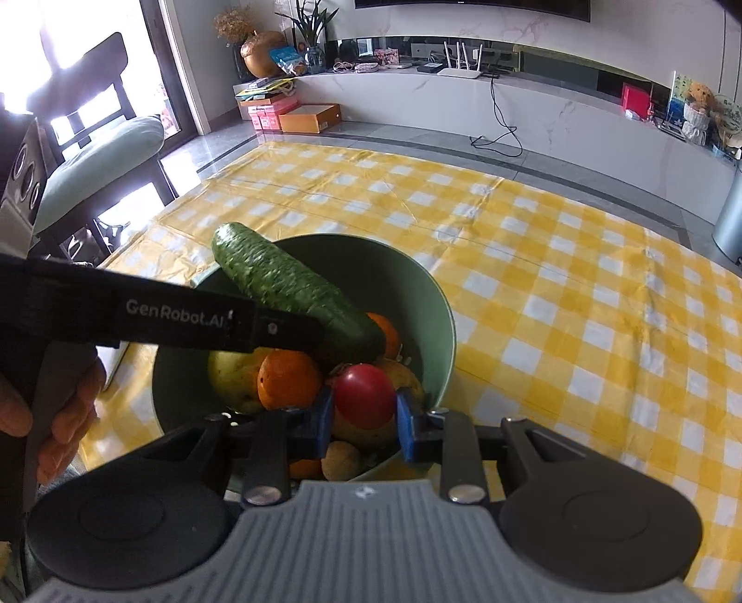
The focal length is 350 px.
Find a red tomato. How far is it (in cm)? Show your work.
Pixel: (364, 392)
Opposite edges: (360, 363), (369, 429)
Span in the image = √((369 - 360)² + (429 - 363)²) = 67 px
True span ≈ 2.6 cm
Depth = focal length · true span / span in the image = 350 · 2.6 / 67 = 13.6 cm
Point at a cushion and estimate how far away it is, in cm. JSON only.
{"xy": [111, 156], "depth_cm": 61.8}
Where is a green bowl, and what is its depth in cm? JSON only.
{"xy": [380, 279], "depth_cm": 26.0}
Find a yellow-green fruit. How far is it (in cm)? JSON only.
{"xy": [233, 373], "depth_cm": 21.7}
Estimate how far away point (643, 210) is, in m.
1.011
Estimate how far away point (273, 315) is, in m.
0.144
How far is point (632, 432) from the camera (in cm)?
20.0
